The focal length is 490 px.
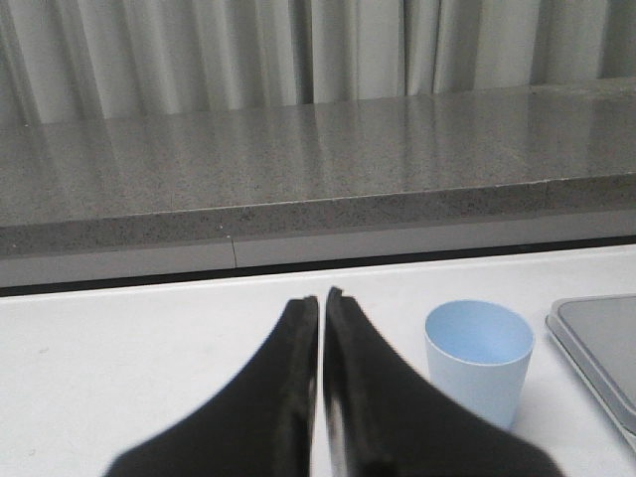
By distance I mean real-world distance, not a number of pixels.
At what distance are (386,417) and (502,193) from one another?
54.6cm

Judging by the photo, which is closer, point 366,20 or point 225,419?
point 225,419

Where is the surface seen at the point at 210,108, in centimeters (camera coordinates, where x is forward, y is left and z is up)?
(121.1, 26.9, 26.7)

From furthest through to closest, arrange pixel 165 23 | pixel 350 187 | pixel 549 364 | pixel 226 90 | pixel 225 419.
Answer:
pixel 226 90 → pixel 165 23 → pixel 350 187 → pixel 549 364 → pixel 225 419

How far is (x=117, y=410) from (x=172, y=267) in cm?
21.9

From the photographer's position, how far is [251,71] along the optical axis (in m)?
1.161

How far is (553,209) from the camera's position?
0.582 m

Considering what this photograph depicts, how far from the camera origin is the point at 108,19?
1.105 m

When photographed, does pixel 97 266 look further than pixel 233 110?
No

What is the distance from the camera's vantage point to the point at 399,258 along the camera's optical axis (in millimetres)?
621

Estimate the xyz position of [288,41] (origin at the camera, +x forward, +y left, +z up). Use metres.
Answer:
(1.110, 0.068, 0.398)

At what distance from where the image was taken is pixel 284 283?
59.1 cm

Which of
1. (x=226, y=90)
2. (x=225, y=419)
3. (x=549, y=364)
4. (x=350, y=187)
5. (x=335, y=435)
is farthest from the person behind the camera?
(x=226, y=90)

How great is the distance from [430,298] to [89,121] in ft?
3.165

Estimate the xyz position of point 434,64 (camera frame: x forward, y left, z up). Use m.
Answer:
(1.150, -0.272, 0.358)

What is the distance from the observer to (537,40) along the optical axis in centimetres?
115.0

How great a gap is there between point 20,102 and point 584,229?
1232mm

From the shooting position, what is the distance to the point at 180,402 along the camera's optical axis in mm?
423

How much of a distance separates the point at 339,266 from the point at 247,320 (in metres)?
0.149

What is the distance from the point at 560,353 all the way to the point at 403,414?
0.438 m

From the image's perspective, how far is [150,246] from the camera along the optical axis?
1.977ft

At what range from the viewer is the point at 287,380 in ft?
0.261

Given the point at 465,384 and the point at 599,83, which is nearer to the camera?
the point at 465,384
